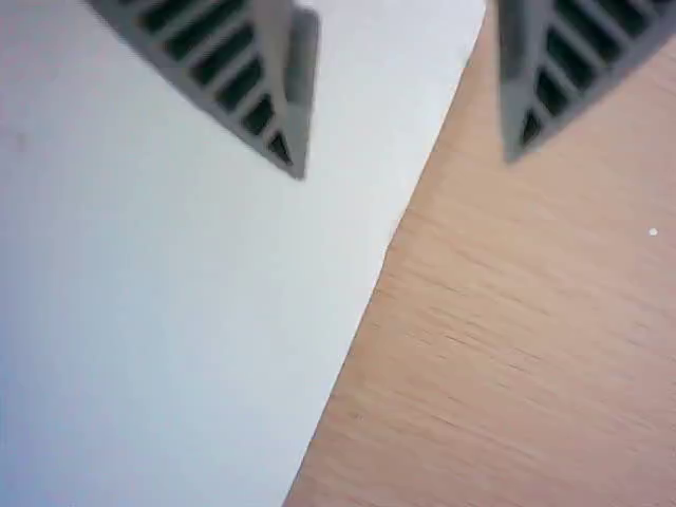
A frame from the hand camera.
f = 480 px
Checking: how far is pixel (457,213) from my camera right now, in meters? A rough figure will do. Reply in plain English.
Pixel (457,213) appears at a camera distance of 0.24m.
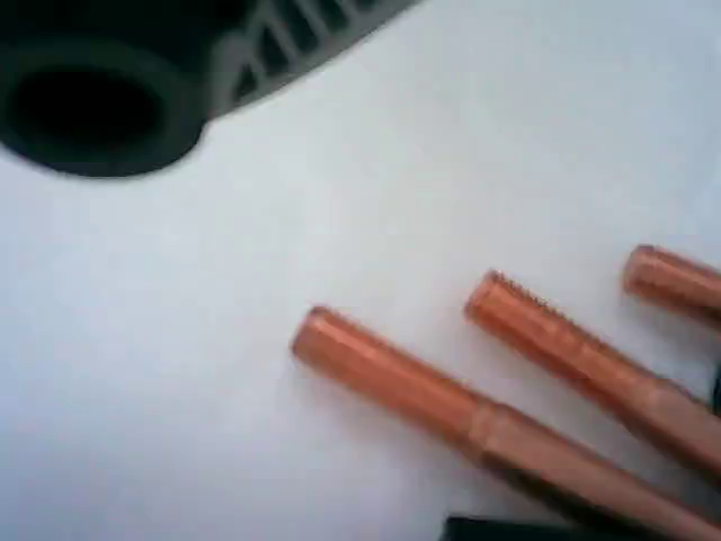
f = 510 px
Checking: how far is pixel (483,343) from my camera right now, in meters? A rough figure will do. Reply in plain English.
Pixel (483,343) appears at a camera distance of 0.19m.
